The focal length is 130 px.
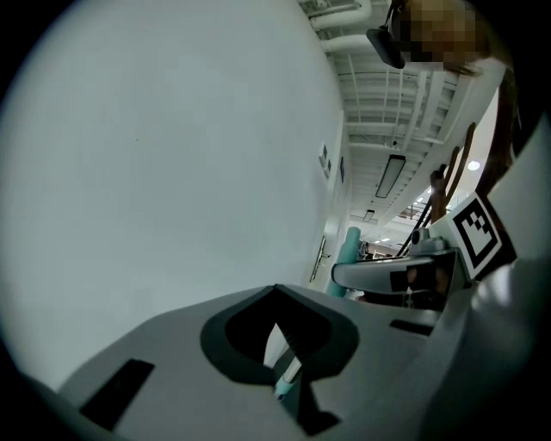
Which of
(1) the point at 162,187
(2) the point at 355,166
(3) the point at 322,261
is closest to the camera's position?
(1) the point at 162,187

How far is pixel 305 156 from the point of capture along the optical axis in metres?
0.40

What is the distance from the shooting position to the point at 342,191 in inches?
50.47

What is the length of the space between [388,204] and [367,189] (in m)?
1.01

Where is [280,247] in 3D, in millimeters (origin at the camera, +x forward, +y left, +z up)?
(377, -14, -80)

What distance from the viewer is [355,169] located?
7.005ft

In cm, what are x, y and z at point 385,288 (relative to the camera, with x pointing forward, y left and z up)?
(9.2, -10.3, -6.4)

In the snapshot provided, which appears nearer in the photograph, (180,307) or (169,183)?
(169,183)

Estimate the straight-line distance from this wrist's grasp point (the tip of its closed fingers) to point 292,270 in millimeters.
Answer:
421

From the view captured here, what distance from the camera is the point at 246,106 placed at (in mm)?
182

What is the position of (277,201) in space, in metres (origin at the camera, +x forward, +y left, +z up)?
(0.319, -0.006, 0.048)

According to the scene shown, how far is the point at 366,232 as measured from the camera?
546.2 centimetres

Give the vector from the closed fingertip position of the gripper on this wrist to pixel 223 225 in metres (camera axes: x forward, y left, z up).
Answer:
(0.092, 0.092, 0.046)

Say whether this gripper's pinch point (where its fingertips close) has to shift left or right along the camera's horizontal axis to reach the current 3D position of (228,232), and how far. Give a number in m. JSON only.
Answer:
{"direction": "left", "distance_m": 0.088}

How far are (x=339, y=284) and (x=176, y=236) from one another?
20.9 cm

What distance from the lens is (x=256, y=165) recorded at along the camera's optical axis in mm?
235

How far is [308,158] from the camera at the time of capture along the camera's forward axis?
1.402 ft

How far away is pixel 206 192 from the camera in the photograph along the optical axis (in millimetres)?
167

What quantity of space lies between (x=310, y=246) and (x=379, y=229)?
5.89m

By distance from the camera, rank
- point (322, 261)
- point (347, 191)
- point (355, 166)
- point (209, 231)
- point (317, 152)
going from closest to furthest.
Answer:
1. point (209, 231)
2. point (317, 152)
3. point (322, 261)
4. point (347, 191)
5. point (355, 166)

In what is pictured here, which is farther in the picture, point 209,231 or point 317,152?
point 317,152

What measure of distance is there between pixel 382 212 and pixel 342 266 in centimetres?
485.1

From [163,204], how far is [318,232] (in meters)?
0.70

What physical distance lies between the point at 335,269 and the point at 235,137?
240 millimetres

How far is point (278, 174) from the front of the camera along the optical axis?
0.981 ft

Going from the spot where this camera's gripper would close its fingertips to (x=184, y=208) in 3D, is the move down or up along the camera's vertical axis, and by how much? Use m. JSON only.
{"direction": "up", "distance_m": 0.069}
